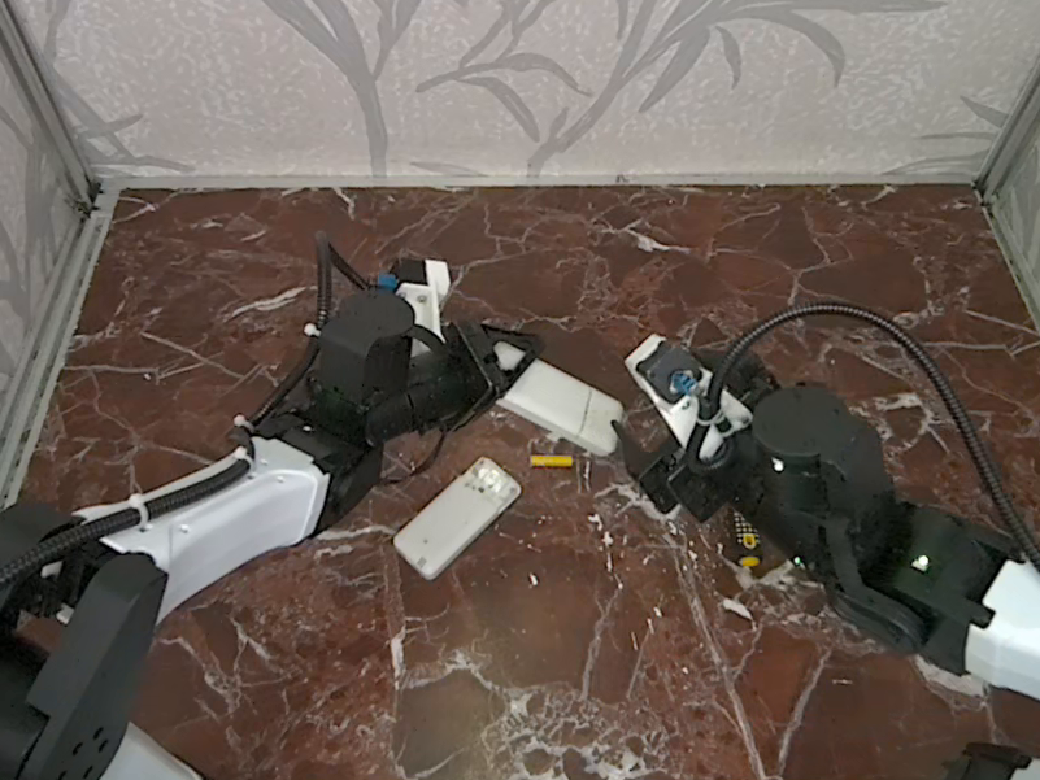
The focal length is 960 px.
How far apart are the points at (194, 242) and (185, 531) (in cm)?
72.8
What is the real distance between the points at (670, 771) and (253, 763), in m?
0.352
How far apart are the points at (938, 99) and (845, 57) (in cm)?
15.0
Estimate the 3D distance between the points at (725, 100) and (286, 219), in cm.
57.8
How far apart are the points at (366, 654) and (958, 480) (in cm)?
61.6
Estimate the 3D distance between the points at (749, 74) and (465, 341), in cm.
60.3
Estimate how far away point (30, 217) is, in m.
1.180
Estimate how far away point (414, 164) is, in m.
1.271
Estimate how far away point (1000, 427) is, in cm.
102.4
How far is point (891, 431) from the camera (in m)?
1.015
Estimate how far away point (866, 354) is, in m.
1.083
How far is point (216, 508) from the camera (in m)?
0.555
